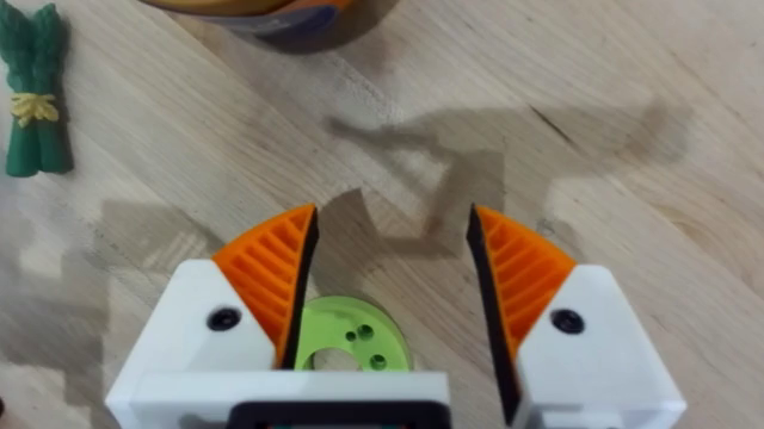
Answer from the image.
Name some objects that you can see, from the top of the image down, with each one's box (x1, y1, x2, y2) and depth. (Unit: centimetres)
- green toy asparagus bundle: [0, 0, 73, 178]; 26.2 cm
- green plastic disc: [295, 297, 412, 372]; 25.2 cm

